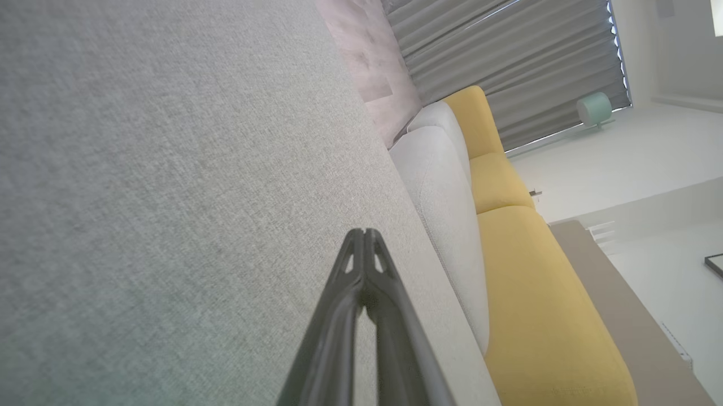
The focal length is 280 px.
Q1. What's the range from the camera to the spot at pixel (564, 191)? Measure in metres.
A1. About 2.060 m.

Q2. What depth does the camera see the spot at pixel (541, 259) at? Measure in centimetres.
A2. About 111.5 cm.

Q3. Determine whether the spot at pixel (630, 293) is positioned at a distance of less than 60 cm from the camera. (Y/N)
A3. N.

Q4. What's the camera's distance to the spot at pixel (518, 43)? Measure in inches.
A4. About 116.3 in.

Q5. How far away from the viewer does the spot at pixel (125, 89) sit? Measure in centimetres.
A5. About 11.5 cm.

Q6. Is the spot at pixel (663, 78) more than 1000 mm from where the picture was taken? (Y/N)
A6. Y.

